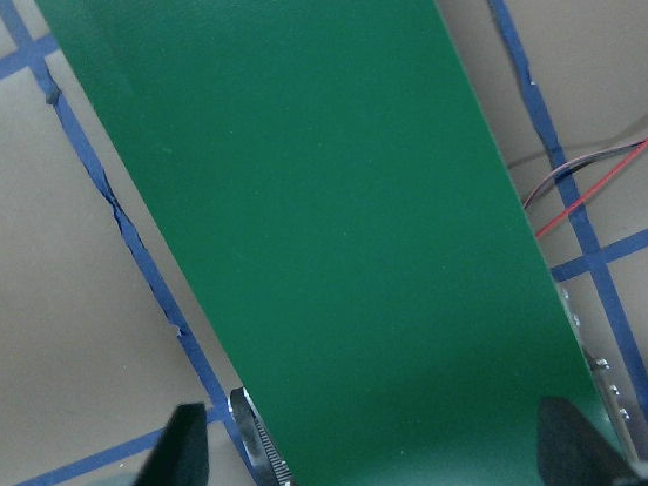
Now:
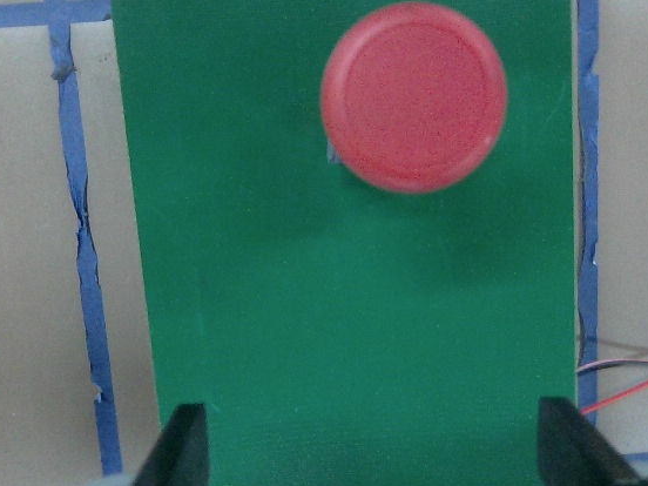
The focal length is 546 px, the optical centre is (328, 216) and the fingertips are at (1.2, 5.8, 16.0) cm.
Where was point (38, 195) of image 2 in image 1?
[74, 197]
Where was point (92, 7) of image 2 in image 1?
[53, 38]
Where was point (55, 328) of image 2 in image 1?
[127, 291]
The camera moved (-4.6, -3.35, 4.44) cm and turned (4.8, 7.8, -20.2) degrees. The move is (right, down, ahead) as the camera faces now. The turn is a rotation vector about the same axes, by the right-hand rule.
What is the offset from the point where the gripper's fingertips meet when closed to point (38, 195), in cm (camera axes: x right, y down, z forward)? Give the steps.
Match in image 1: (74, 197)
Lens distortion: small
Corrected for the turn = (74, 197) rotated by (-4.8, -7.8, 20.2) degrees = (-3, 136)
Parallax in y = 136 − 195 = -59 px
Pixels from centre = 136 − 216 = -80 px
Depth = (focal length × move down − pixels from centre × move ahead) ÷ parallax = (546 × (-3.35) − (-80) × 4.44) ÷ (-59) = (-1829.1 − (-355.2)) ÷ (-59) = -1473.9 ÷ (-59) = 25.0 cm
Right of the camera = (x − centre x) × depth ÷ focal length = (38 − 328) × 25.0 ÷ 546 = -13.3 cm
Down from the camera = (y − centre y) × depth ÷ focal length = (195 − 216) × 25.0 ÷ 546 = -1.0 cm
From the fingertips = (right, down, depth) − fingertips = (-13.3, -1.0, 25.0) − (1.2, 5.8, 16.0) = (-14.5, -6.8, 9.0) cm
If I closed now, would that point be between the fingertips? no
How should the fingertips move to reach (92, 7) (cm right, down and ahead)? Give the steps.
Match in image 1: (53, 38)
Lens distortion: small
Corrected for the turn = (53, 38) rotated by (-4.8, -7.8, 20.2) degrees = (41, -24)
Parallax in x = 41 − 92 = -51 px
Pixels from centre = 41 − 328 = -287 px
Depth = (focal length × move right − pixels from centre × move ahead) ÷ parallax = (546 × (-4.6) − (-287) × 4.44) ÷ (-51) = (-2511.6 − (-1274.28)) ÷ (-51) = -1237.32 ÷ (-51) = 24.3 cm
Right of the camera = (x − centre x) × depth ÷ focal length = (92 − 328) × 24.3 ÷ 546 = -10.5 cm
Down from the camera = (y − centre y) × depth ÷ focal length = (7 − 216) × 24.3 ÷ 546 = -9.3 cm
From the fingertips = (right, down, depth) − fingertips = (-10.5, -9.3, 24.3) − (1.2, 5.8, 16.0) = (-11.7, -15.1, 8.3) cm
If I closed now, would that point be between the fingertips? no
